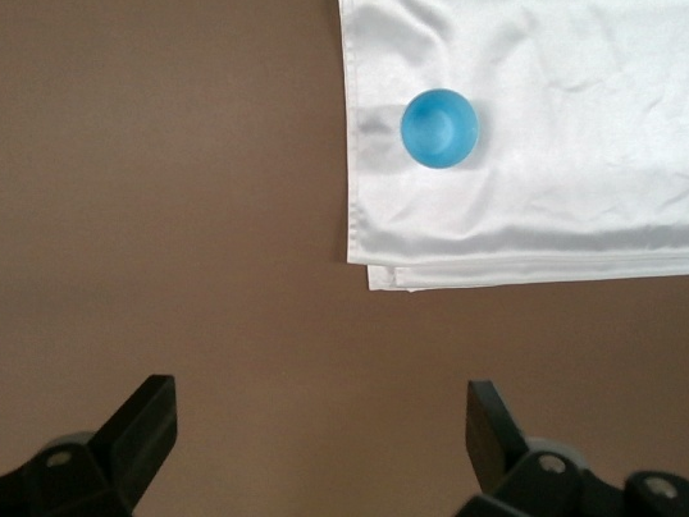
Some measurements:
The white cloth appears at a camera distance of 21 inches.
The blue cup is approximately 3 inches in width.
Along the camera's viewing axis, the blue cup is 18 inches out.
